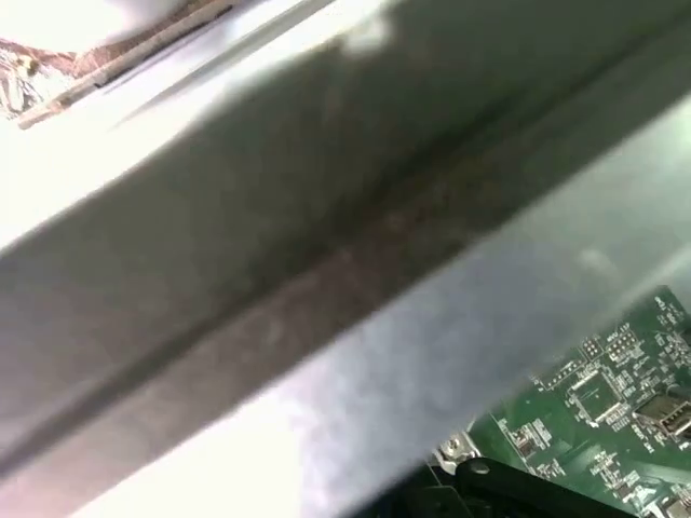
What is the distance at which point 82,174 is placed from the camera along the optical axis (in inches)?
7.69

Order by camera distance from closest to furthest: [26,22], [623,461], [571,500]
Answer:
[571,500] → [623,461] → [26,22]

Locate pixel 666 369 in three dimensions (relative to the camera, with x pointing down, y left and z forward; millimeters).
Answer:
(42, -129, 170)

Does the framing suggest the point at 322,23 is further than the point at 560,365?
Yes

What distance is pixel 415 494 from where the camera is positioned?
94 mm

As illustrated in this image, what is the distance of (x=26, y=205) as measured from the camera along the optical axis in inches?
7.59

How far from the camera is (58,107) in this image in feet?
0.642

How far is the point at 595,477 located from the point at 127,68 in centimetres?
27.0

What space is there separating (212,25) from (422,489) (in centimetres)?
21.4

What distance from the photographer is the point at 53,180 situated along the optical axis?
0.194 m

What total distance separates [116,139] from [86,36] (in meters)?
0.048

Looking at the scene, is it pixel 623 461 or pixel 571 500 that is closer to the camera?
pixel 571 500

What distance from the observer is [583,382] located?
6.64 inches

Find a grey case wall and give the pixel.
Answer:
(324, 270)

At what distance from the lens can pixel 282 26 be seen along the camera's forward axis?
7.87 inches

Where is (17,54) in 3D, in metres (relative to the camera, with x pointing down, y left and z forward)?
(-0.095, 0.148, 0.192)

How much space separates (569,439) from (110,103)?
24.8 centimetres

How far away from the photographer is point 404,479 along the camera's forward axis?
4.03 inches
